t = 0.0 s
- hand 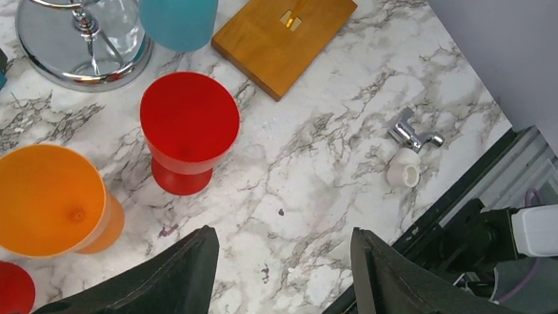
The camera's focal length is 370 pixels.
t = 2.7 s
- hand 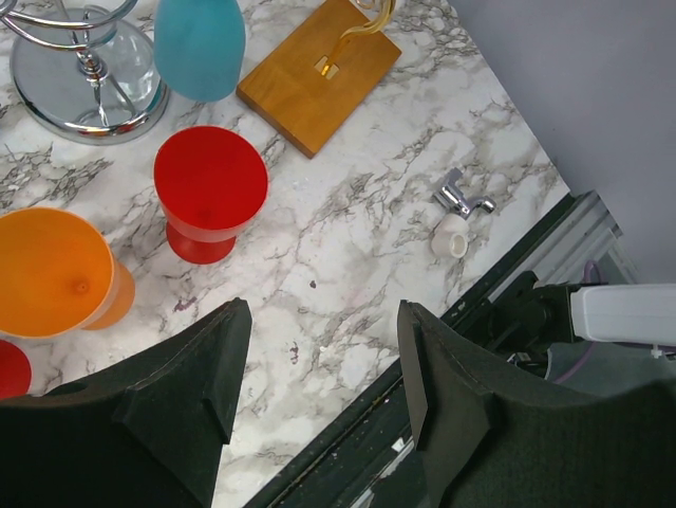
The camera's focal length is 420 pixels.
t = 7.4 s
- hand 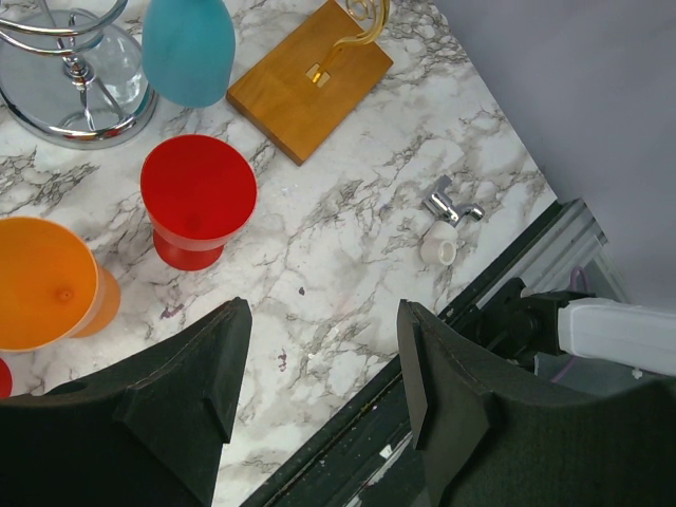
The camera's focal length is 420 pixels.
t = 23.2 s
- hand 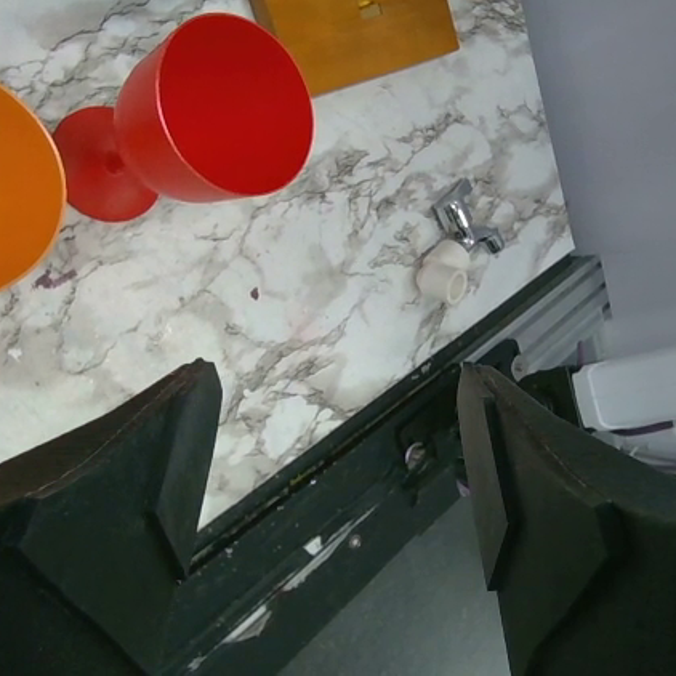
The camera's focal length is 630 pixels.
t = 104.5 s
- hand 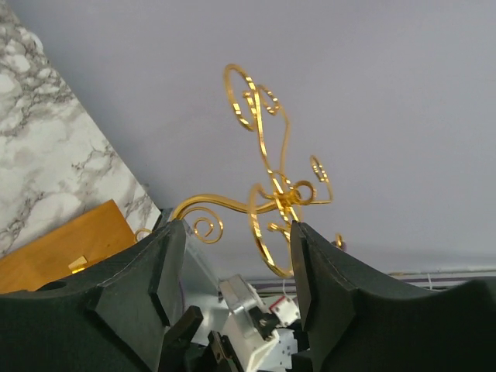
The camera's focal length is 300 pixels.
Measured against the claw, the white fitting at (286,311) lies right.
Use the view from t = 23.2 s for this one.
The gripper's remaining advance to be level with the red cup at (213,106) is 208 mm.
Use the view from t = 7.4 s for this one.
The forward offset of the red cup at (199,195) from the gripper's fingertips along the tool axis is 160 mm.
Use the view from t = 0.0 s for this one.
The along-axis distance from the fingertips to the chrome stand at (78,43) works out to 333 mm.
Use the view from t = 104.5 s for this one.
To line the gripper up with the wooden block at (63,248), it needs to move 242 mm left.
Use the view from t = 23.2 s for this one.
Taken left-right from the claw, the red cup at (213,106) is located 73 mm left.
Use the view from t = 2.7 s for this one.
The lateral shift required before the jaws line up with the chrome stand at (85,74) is 255 mm left.
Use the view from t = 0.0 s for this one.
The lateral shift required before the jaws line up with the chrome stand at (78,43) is 255 mm left.
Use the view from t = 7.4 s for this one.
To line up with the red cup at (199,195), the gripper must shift left.
